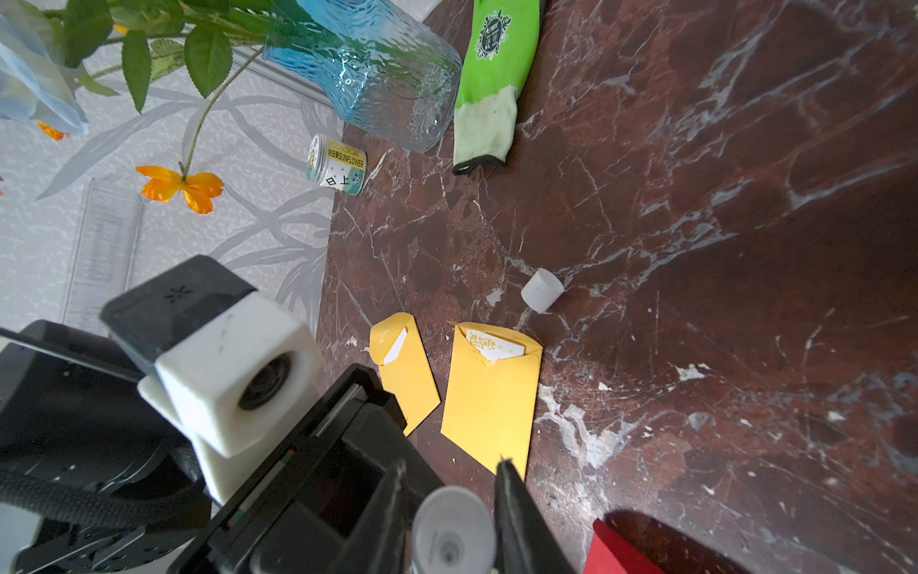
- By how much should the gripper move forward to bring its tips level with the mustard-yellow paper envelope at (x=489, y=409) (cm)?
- 15.2 centimeters more.
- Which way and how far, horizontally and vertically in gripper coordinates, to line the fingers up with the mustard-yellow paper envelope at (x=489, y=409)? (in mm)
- It's 35 millimeters to the right and 132 millimeters down in the gripper's frame.
